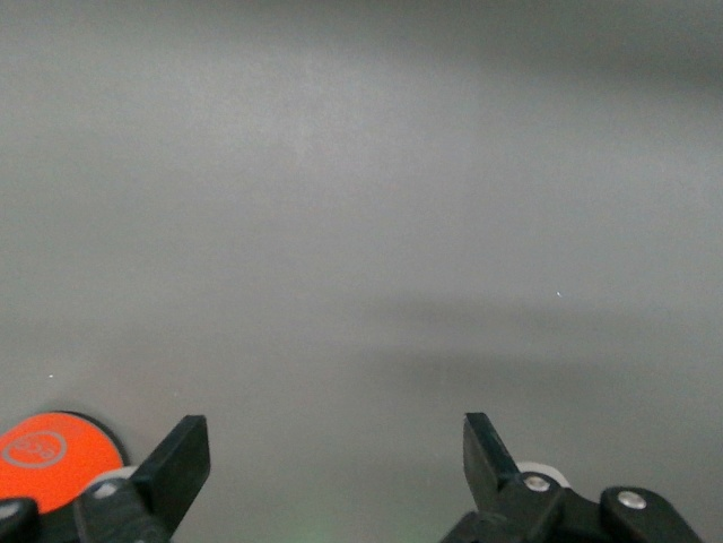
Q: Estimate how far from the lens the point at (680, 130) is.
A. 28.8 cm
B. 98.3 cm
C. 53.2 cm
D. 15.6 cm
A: C
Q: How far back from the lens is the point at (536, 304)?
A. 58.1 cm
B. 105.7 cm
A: A
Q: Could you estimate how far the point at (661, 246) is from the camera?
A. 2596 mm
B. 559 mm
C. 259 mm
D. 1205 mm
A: B
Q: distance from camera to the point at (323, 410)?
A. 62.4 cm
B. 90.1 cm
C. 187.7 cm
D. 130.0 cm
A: A
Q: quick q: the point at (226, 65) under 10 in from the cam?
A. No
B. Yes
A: A
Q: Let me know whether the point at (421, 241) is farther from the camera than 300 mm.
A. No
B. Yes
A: B
